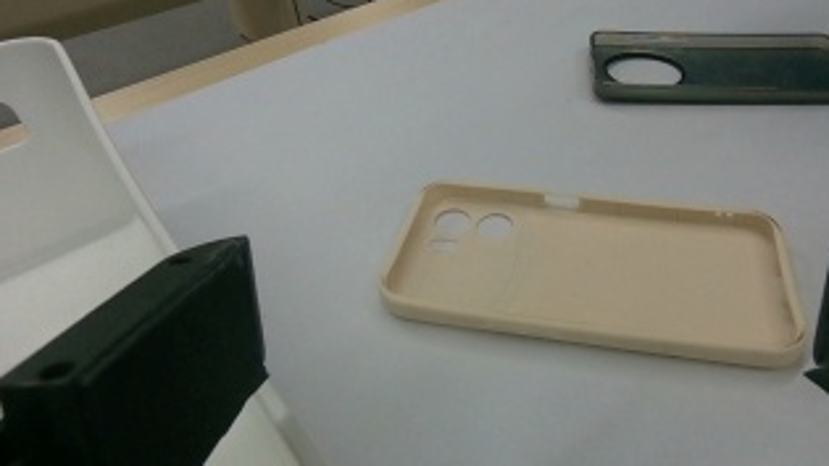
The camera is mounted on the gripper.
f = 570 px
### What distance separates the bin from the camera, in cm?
26.3 centimetres

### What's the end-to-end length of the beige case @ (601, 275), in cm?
17.4 centimetres

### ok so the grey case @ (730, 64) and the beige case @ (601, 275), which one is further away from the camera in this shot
the grey case

